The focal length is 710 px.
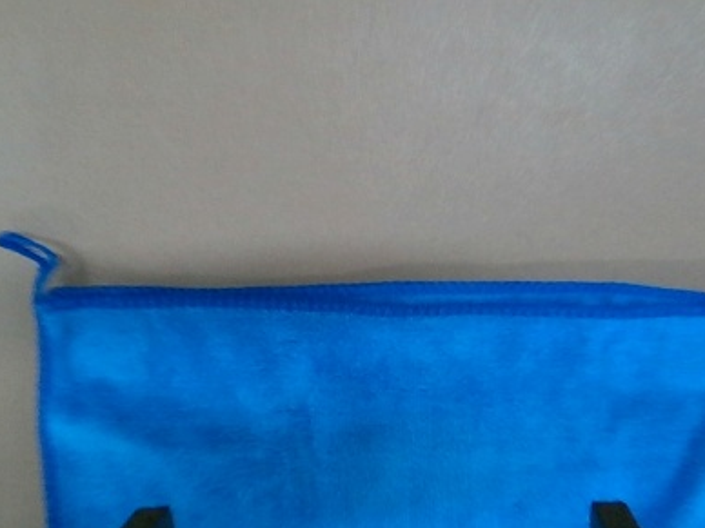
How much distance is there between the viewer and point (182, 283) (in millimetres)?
282

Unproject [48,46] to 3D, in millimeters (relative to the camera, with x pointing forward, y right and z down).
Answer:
(277, -114, -82)

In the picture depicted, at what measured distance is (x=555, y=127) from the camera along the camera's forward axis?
0.259 metres

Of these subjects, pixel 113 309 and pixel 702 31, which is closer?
pixel 702 31

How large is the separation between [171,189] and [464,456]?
0.153 m

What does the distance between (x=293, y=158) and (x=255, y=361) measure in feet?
0.264

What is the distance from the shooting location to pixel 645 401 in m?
0.261

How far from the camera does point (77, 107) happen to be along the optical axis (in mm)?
279

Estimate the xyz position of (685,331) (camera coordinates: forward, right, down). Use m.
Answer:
(0.257, 0.127, 0.026)

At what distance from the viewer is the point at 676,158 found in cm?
25.5

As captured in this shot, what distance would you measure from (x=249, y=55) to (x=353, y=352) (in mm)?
120

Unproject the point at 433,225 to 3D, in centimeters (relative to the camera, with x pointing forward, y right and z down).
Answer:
(26.8, 3.1, -1.5)

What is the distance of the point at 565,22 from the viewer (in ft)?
0.834

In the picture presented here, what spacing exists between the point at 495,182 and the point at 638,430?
112 millimetres

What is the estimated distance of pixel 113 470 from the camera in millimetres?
292

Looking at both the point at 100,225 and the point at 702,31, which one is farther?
the point at 100,225

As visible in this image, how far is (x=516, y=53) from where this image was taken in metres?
0.258

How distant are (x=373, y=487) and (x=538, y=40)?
0.184m

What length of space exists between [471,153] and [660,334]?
0.100 metres

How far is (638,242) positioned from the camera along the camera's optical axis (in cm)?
26.0
